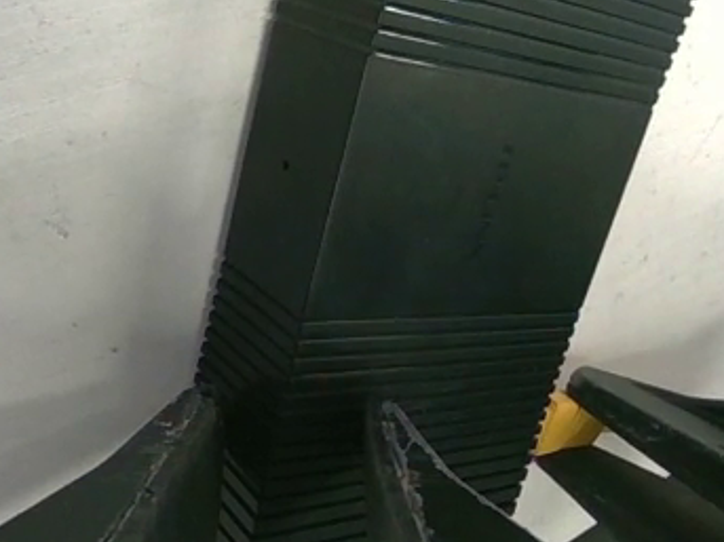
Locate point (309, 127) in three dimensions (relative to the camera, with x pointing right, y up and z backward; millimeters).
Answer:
(-8, 21, -134)

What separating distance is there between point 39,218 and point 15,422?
34 millimetres

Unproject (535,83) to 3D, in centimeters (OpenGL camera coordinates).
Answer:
(2.6, 2.9, -14.3)

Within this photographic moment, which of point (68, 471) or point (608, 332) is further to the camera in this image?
point (608, 332)

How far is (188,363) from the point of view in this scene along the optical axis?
15.7cm

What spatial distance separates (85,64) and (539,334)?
9.1cm

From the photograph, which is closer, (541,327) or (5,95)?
(5,95)

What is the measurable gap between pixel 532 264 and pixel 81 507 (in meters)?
0.09

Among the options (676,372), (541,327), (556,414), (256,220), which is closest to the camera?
(256,220)

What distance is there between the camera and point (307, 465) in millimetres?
149

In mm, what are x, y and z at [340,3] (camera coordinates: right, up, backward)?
(-3, 37, -129)

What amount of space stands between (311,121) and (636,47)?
0.06m

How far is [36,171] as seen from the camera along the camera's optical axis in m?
0.13

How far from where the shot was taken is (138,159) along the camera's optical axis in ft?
0.45

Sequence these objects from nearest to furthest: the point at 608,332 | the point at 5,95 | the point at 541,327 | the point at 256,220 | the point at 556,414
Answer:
1. the point at 5,95
2. the point at 256,220
3. the point at 541,327
4. the point at 556,414
5. the point at 608,332

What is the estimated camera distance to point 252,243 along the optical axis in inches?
5.70

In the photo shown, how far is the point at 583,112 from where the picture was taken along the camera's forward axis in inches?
5.95

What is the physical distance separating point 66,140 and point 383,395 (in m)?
0.06

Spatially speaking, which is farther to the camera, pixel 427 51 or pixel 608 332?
pixel 608 332

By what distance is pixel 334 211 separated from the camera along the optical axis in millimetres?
133

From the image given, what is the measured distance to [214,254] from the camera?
151mm

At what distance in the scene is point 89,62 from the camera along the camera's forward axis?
0.414 ft

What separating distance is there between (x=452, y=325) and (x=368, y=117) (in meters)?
0.04
